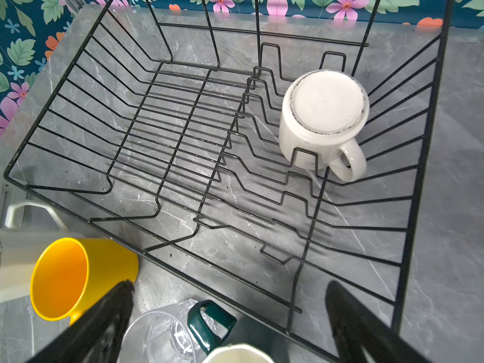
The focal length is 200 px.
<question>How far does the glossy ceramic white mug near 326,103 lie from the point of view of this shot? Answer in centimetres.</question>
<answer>Close to 20.2 centimeters.</answer>
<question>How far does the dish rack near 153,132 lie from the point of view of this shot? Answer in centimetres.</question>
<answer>Close to 37.9 centimeters.</answer>
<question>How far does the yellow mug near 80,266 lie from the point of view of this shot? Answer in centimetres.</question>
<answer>Close to 28.5 centimeters.</answer>
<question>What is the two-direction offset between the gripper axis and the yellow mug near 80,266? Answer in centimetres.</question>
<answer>Move 20.3 centimeters left and 14.9 centimeters down.</answer>
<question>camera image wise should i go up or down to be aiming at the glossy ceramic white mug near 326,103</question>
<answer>Should be up.</answer>
